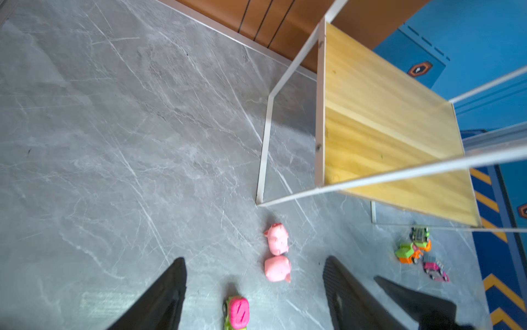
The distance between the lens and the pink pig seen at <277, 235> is 0.28 meters.
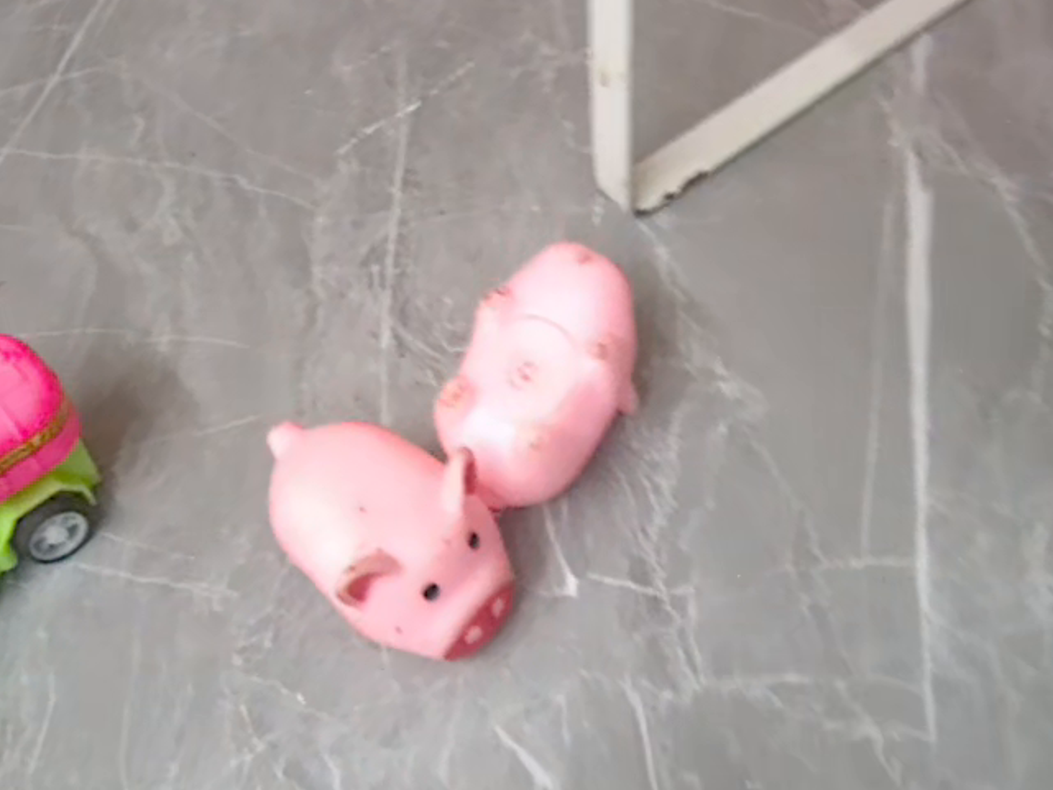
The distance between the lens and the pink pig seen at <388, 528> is 0.19 meters.
